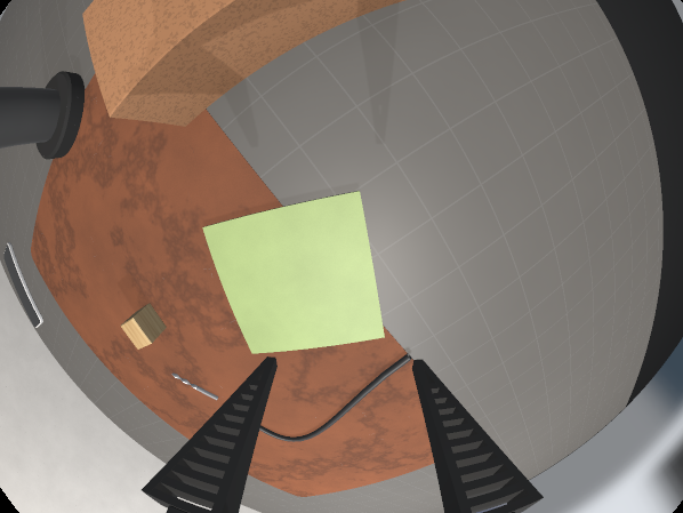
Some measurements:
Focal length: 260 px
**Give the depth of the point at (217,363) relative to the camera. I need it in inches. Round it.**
~8 in

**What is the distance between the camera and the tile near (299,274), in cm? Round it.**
~17 cm

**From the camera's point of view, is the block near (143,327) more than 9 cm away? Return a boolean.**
true

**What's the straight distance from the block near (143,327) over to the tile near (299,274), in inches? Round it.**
~6 in

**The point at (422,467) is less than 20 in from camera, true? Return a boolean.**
true

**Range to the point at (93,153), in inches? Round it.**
~6 in

